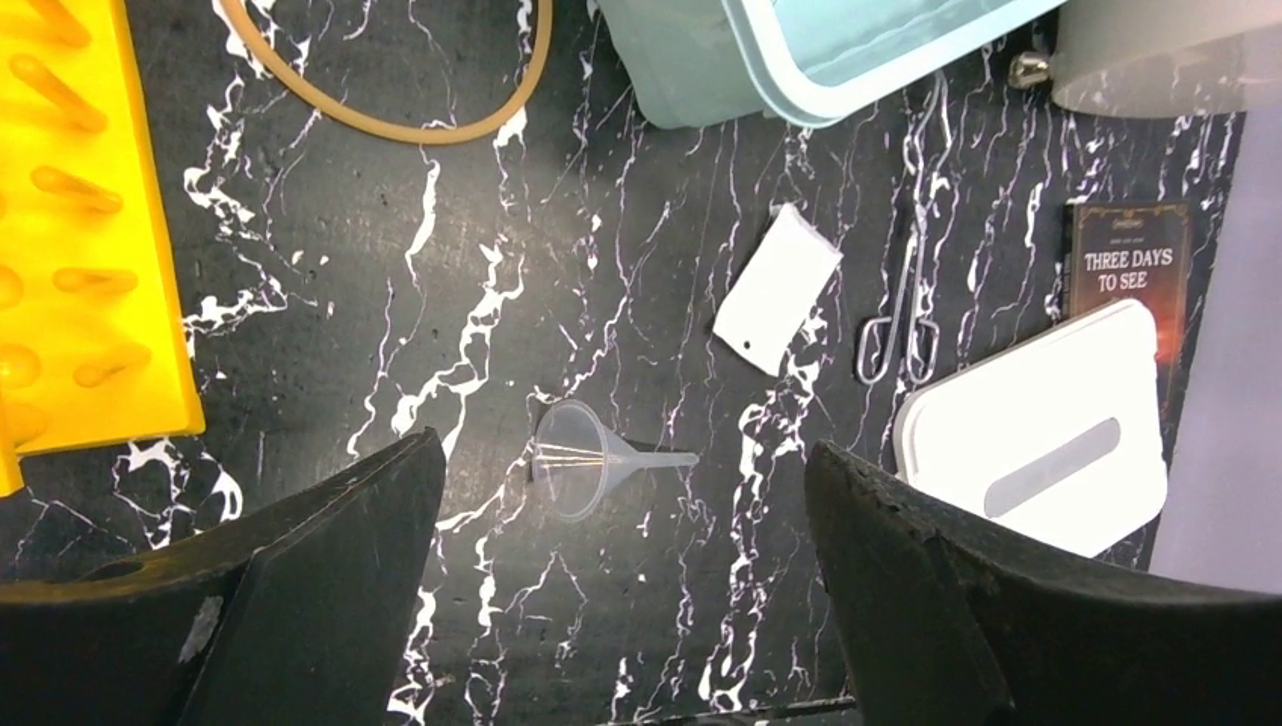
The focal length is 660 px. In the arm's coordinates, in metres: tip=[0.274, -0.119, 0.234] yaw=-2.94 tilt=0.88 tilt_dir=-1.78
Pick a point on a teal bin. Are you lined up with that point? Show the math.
Teal bin: at (696, 79)
Where the gripper would land if lowered straight down: (444, 366)
Gap right in the image ≈ 0.098 m
Gap up in the image ≈ 0.134 m
Image right, in the arm's axes = (cos(yaw), sin(yaw)) = (cos(-2.94), sin(-2.94)) = (-0.980, -0.200)
Image up, in the arm's axes = (-sin(yaw), cos(yaw)) = (0.200, -0.980)
Move = gap right · image right + gap up · image up = 0.098 · (-0.980, -0.200) + 0.134 · (0.200, -0.980) = (-0.069, -0.151) m
New position = tip + move = (0.274, -0.119) + (-0.069, -0.151) = (0.205, -0.270) m
Length of the move = √((-0.069)² + (-0.151)²) = 0.166 m
Lined up (within 0.02 m)? 0.166 ≥ 0.02, so no
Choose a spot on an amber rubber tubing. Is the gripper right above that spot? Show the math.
Amber rubber tubing: at (327, 105)
Where the gripper would land if lowered straight down: (444, 366)
Gap right in the image ≈ -0.053 m
Gap up in the image ≈ 0.125 m
Image right, in the arm's axes = (cos(yaw), sin(yaw)) = (cos(-2.94), sin(-2.94)) = (-0.980, -0.200)
Image up, in the arm's axes = (-sin(yaw), cos(yaw)) = (0.200, -0.980)
Move = gap right · image right + gap up · image up = -0.053 · (-0.980, -0.200) + 0.125 · (0.200, -0.980) = (0.077, -0.112) m
New position = tip + move = (0.274, -0.119) + (0.077, -0.112) = (0.351, -0.231) m
Length of the move = √(0.077² + (-0.112)²) = 0.136 m
Lined up (within 0.02 m)? 0.136 ≥ 0.02, so no
